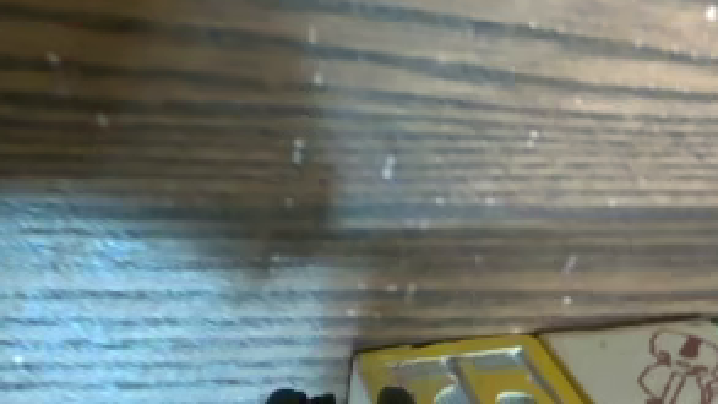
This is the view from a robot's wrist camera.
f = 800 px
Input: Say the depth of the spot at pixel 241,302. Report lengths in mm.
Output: about 112 mm
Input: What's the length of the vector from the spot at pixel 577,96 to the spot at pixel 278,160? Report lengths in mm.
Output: about 42 mm
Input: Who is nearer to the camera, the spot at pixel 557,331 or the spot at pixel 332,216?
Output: the spot at pixel 332,216
